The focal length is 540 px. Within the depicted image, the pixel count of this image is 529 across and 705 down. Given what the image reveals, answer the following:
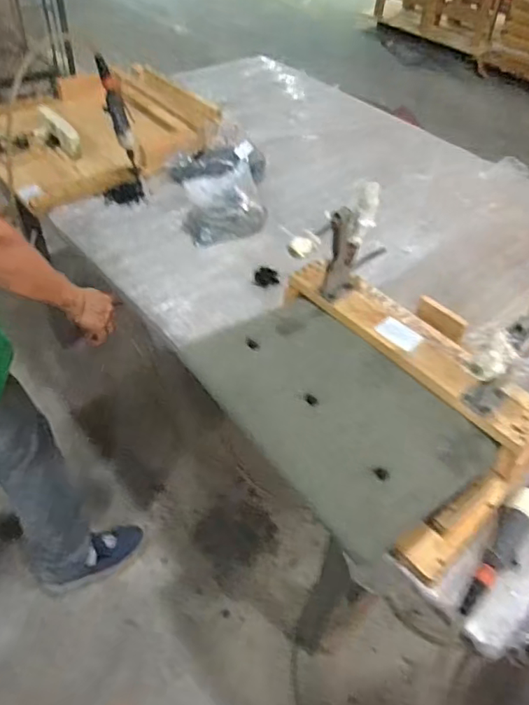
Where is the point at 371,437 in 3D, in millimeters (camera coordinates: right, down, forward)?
(154, 121, 786)

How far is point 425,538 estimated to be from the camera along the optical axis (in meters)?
0.80

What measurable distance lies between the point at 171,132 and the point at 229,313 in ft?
2.36

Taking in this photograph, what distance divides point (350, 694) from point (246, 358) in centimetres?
92.0

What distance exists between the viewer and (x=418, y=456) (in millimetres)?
788

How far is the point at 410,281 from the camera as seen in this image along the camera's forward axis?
112.7 centimetres

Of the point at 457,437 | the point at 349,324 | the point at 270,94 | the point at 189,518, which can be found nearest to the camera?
the point at 457,437

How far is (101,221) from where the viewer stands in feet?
4.22

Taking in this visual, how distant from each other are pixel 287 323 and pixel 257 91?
5.156 ft

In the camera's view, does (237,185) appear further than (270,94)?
No

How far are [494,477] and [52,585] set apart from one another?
1.11 meters

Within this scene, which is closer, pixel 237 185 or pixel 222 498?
pixel 237 185

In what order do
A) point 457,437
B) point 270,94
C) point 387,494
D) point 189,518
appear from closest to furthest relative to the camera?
point 387,494 → point 457,437 → point 189,518 → point 270,94

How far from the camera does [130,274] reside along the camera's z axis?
3.777 feet

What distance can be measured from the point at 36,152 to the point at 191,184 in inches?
20.62

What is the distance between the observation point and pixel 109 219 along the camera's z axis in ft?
4.25

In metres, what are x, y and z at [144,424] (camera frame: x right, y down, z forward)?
(-0.344, 0.204, 1.580)

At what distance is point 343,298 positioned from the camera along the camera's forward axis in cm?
100.1

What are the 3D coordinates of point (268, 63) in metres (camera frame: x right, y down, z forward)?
(0.016, -1.203, 2.149)

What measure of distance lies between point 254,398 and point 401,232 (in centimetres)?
71.6

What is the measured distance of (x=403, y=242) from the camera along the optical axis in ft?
4.28

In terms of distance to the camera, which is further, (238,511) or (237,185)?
(238,511)

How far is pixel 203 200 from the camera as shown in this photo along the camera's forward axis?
4.034 feet
